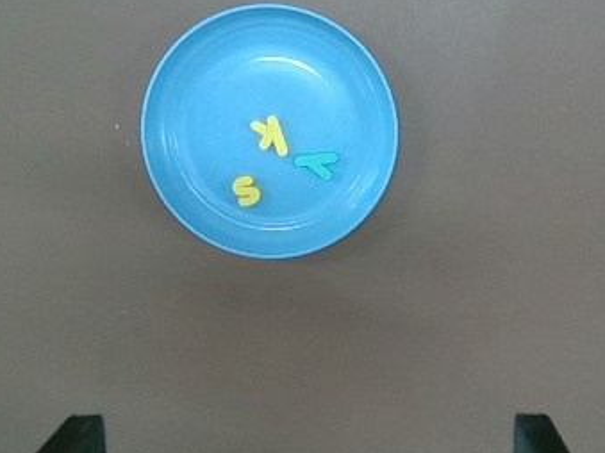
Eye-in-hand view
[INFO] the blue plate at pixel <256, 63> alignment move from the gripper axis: Left: 6.9 cm, up: 11.1 cm.
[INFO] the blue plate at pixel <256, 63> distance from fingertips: 41.4 cm.
